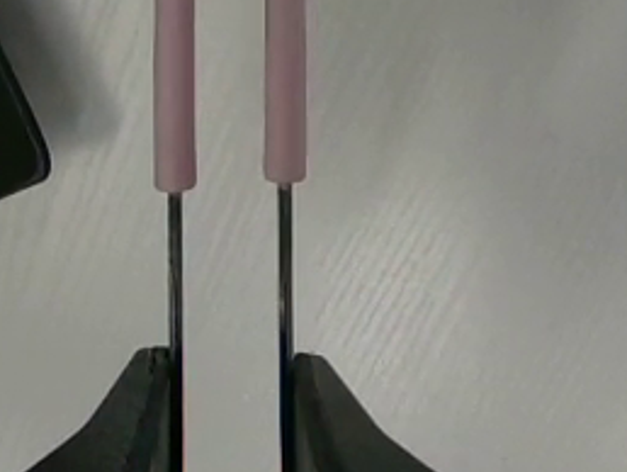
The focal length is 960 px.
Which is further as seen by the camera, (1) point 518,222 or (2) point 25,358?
(2) point 25,358

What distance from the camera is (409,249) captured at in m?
0.258

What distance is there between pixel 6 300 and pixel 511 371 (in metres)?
0.149

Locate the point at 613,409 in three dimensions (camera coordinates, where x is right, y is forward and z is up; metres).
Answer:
(0.081, 0.264, -0.047)

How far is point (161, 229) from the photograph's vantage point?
0.878 feet

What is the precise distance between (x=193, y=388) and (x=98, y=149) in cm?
7.6

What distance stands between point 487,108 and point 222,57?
0.069 metres

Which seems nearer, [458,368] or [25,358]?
[458,368]

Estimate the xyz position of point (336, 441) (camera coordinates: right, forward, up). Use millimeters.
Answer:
(2, 103, -22)

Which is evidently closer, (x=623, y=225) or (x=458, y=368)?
(x=623, y=225)

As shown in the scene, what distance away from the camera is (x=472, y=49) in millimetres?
238

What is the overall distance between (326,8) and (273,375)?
0.106 meters

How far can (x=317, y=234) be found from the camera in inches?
10.25

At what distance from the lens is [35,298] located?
0.922 feet

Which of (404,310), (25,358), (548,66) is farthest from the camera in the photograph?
(25,358)

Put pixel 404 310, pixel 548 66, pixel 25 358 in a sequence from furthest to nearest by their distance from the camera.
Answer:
pixel 25 358, pixel 404 310, pixel 548 66

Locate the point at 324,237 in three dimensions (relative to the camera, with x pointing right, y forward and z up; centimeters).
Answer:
(0.3, 26.0, 0.0)

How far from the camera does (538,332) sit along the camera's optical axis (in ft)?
0.852

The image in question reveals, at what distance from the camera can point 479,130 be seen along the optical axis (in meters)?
0.244

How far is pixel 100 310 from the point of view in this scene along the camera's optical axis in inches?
10.99

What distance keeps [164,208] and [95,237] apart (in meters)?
0.023

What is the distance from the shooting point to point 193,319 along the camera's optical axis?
27.5 cm

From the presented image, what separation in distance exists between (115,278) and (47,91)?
0.187 feet
